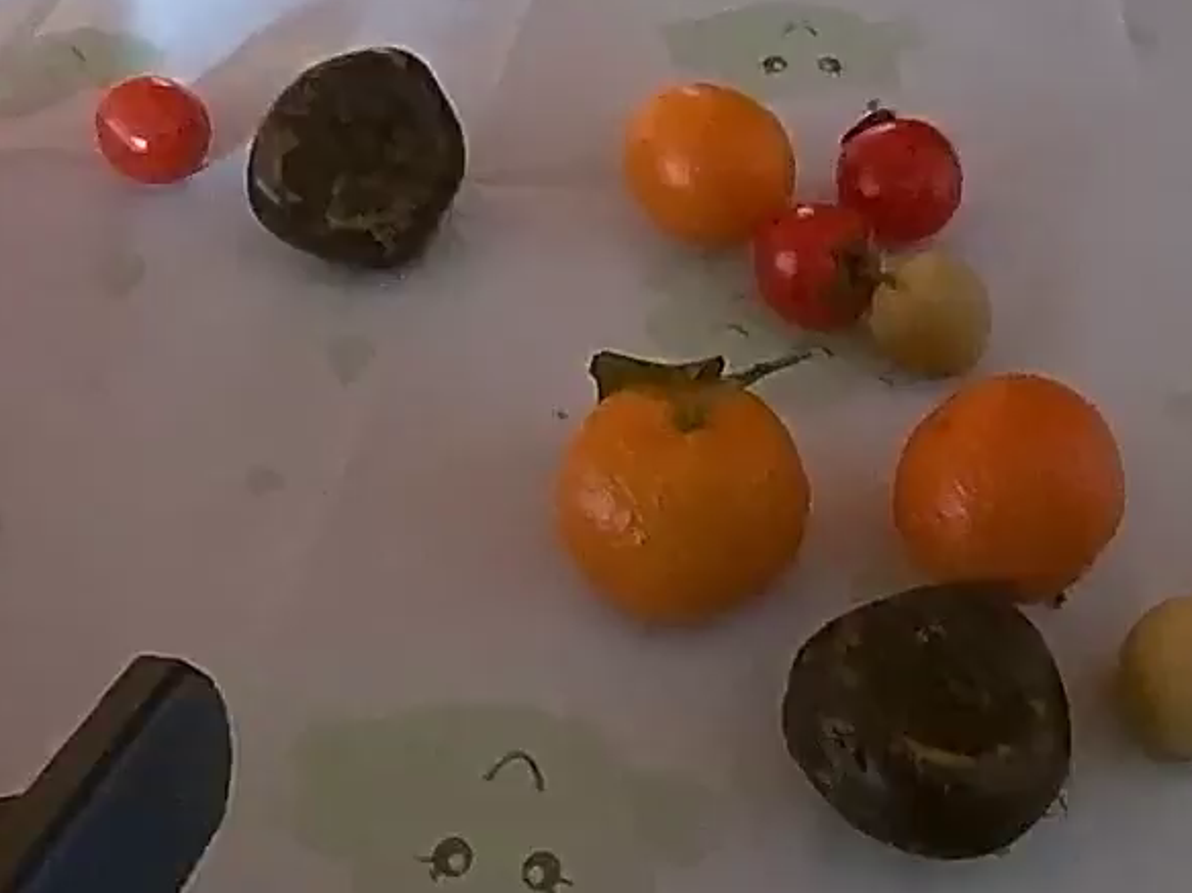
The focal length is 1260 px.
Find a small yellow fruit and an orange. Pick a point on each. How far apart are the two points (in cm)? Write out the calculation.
Small yellow fruit: at (1190, 671), depth ~ 18.6 cm
Orange: at (1009, 487), depth ~ 20.1 cm
Difference across the image ~ 4.1 cm
Depth difference = 20.1 - 18.6 = 1.5 cm
Total distance = sqrt(difference across the image**2 + depth difference**2) = sqrt(4.1**2 + 1.5**2) = 4.4 cm
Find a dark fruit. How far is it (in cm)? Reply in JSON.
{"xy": [929, 718], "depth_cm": 17.6}
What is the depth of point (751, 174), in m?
0.268
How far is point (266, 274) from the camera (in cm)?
27.5
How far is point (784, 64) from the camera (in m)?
0.331
